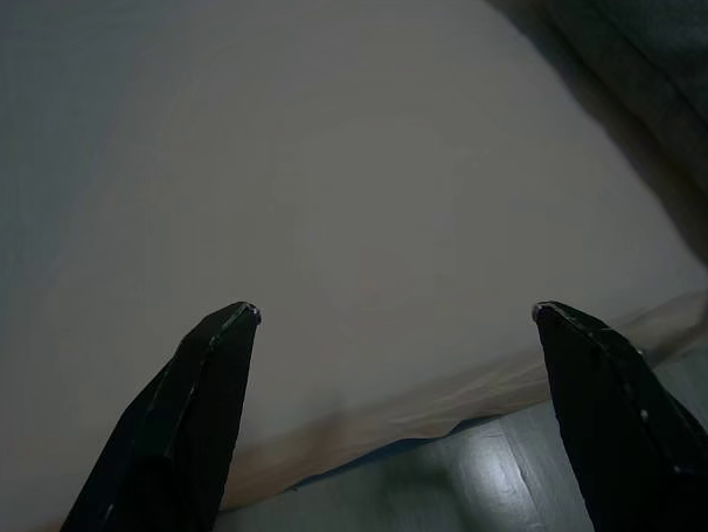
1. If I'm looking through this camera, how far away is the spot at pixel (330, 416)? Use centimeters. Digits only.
32.2
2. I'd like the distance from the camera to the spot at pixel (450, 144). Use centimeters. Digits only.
40.7
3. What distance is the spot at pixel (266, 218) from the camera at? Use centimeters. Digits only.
37.9
